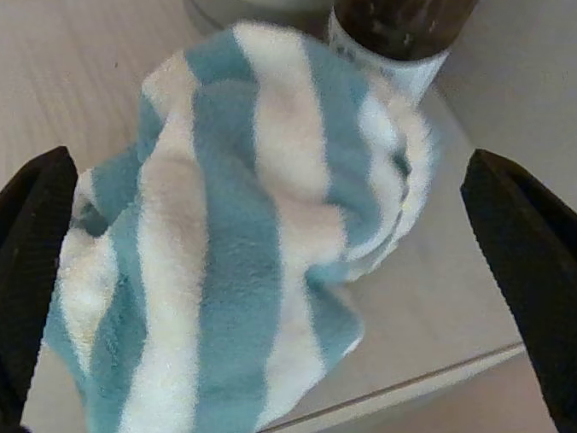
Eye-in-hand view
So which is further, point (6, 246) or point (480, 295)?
point (480, 295)
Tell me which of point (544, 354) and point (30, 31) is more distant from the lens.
point (30, 31)
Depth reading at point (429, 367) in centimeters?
28.9cm
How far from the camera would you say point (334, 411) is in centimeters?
27.2cm
